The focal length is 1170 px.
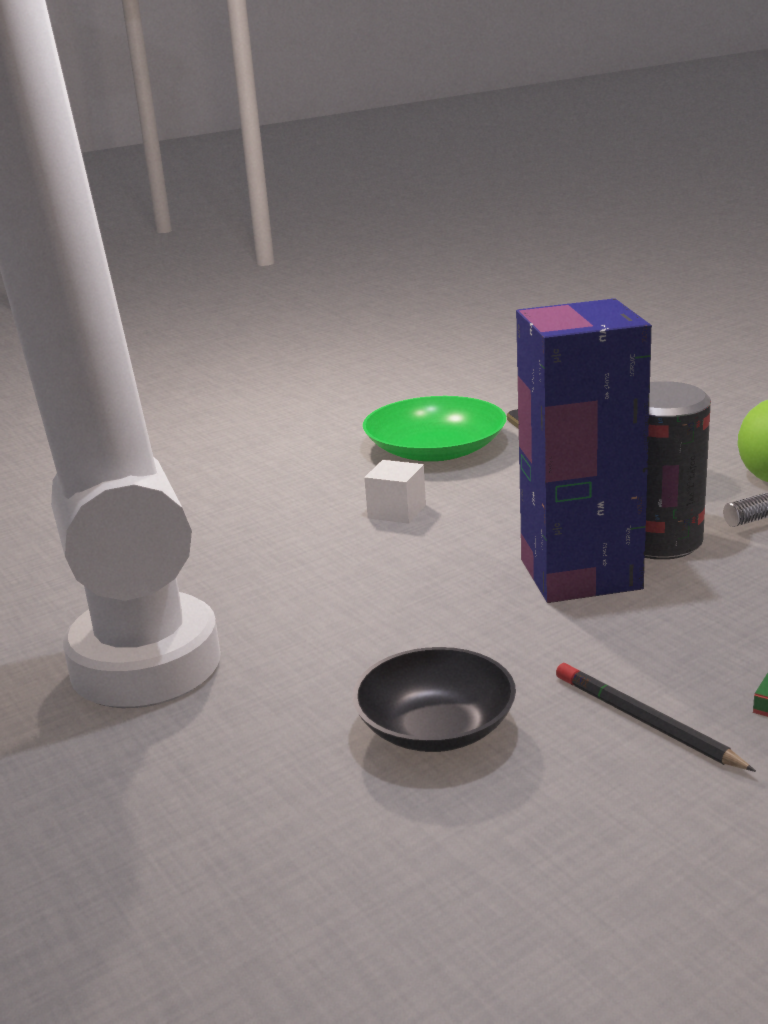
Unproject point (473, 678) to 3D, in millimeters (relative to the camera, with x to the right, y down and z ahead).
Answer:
(56, 105, 734)

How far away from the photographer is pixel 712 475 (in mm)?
1017

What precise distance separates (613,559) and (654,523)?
0.060 meters

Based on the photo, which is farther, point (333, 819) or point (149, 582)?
point (149, 582)

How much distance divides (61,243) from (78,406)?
94 mm

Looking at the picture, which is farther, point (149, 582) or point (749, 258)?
point (749, 258)

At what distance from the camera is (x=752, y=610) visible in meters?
0.811

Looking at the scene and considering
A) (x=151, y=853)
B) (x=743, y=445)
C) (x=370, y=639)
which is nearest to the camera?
(x=151, y=853)

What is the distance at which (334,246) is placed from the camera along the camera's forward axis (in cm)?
193.8

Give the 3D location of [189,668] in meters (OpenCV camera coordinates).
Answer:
(-0.126, 0.101, 0.756)

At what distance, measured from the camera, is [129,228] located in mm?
2197

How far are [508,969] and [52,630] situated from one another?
1.476 ft

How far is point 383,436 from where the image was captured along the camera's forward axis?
1122 millimetres

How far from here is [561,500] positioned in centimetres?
80.5

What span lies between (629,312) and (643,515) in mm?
142

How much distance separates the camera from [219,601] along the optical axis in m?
0.874

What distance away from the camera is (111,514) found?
700mm
